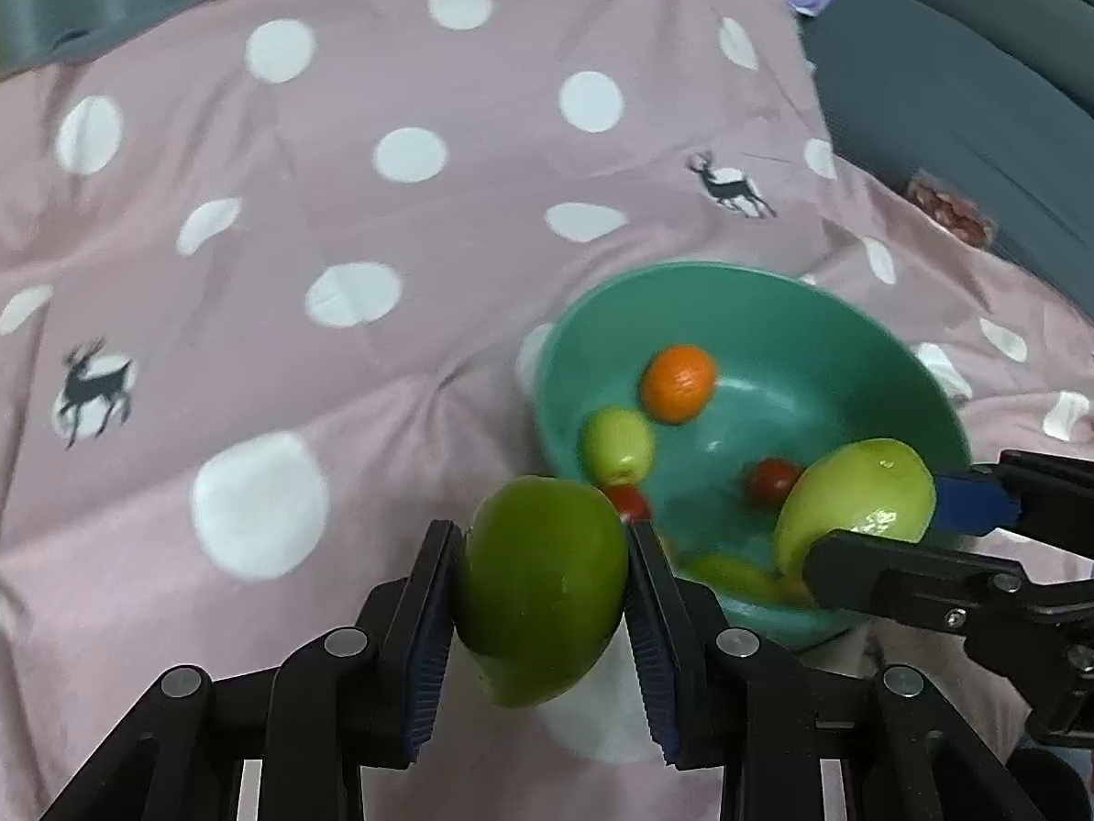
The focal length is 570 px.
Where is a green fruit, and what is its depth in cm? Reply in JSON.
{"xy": [544, 564], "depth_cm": 9.5}
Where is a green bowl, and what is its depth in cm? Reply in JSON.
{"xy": [813, 378], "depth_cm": 30.9}
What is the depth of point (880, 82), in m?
0.584
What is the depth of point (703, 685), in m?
0.072
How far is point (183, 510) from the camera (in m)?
0.224
